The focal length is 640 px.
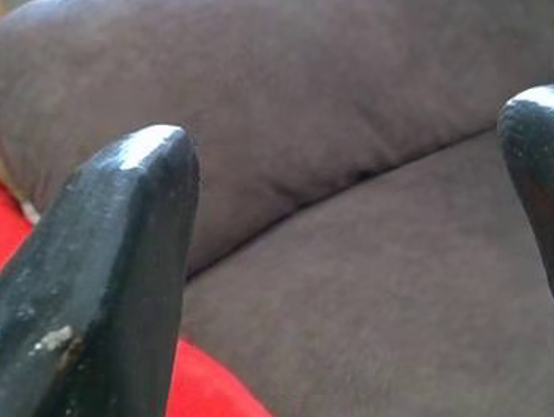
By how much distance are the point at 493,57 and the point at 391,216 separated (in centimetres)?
21.9

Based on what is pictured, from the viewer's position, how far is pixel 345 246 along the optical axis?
0.447 metres

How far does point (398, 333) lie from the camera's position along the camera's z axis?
14.87 inches

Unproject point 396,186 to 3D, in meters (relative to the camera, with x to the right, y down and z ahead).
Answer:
(0.094, -0.018, 0.499)

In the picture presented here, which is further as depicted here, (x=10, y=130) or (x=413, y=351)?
(x=10, y=130)

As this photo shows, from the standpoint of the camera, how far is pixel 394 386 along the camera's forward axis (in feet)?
1.145

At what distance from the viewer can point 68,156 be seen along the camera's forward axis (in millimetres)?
426

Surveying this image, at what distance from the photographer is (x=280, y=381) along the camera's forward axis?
371mm

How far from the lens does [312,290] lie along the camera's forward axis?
1.373 feet

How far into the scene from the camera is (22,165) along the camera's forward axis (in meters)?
0.445

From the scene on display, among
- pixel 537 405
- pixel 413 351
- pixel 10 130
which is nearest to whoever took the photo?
pixel 537 405

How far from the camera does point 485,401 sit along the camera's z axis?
326mm

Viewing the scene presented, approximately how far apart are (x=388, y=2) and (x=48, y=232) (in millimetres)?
534

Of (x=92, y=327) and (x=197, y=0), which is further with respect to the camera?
(x=197, y=0)

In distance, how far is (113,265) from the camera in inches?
2.52

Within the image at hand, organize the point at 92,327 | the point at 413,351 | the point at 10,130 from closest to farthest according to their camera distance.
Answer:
the point at 92,327 → the point at 413,351 → the point at 10,130

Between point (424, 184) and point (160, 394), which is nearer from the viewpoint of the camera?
point (160, 394)

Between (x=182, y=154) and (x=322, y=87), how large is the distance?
41.4 centimetres

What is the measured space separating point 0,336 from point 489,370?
0.324 metres

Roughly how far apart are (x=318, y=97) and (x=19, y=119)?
21.8 centimetres

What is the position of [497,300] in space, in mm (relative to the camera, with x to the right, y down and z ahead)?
(133, 55, 385)

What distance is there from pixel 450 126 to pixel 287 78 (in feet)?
0.526

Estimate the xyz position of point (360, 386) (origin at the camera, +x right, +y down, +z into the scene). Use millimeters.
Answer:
(46, 97, 355)
